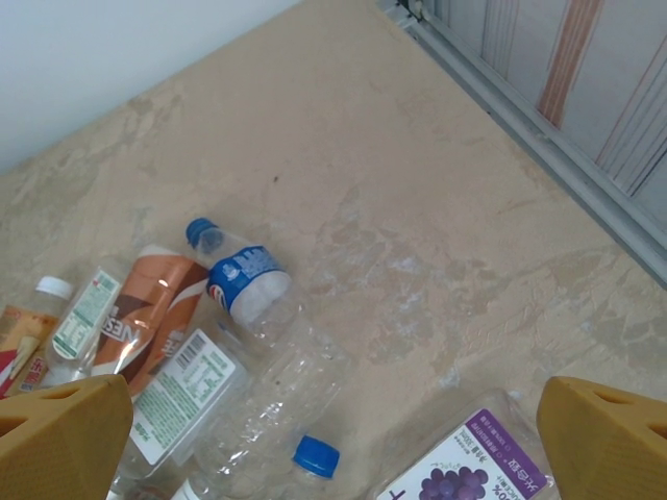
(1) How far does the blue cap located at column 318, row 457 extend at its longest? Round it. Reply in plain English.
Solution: Around 3 centimeters, longest side.
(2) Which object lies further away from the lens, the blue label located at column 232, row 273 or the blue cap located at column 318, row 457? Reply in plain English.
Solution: The blue label, by depth.
